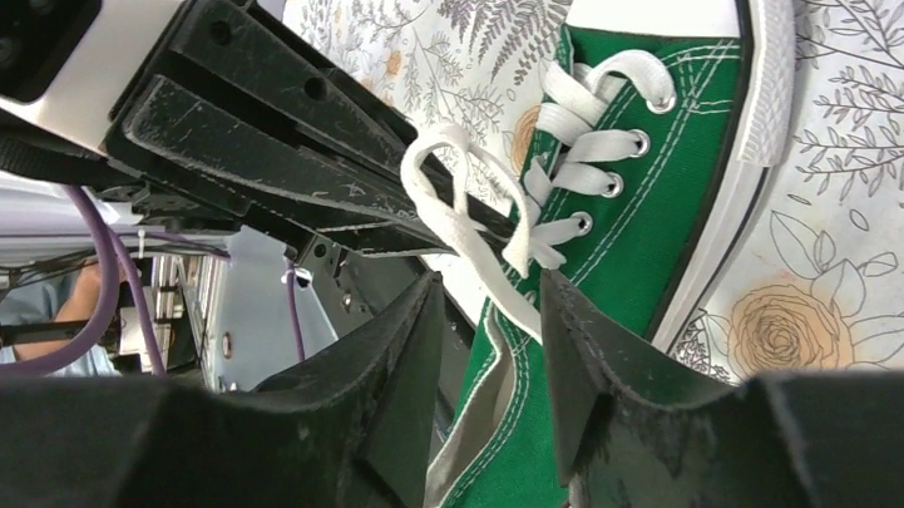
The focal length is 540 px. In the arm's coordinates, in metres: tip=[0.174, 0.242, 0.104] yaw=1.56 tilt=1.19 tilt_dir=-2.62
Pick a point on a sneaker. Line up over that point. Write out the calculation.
Sneaker: pixel (660, 132)
Going straight down, the gripper lands at: (644, 270)
Error right in the image: about 0.010 m
Error up in the image: about 0.047 m
Image right, in the arm's axes = (cos(yaw), sin(yaw)) = (cos(1.56), sin(1.56)) = (0.011, 1.000)
Image up, in the arm's axes = (-sin(yaw), cos(yaw)) = (-1.000, 0.011)
Move = error right * image right + error up * image up = 0.010 * (0.011, 1.000) + 0.047 * (-1.000, 0.011) = (-0.047, 0.011) m
New position = tip + move = (0.174, 0.242) + (-0.047, 0.011) = (0.127, 0.253) m
Distance to move = sqrt((-0.047)^2 + 0.011^2) = 0.048 m
Lined up before moving (within 0.02 m)? 0.048 >= 0.02, so no
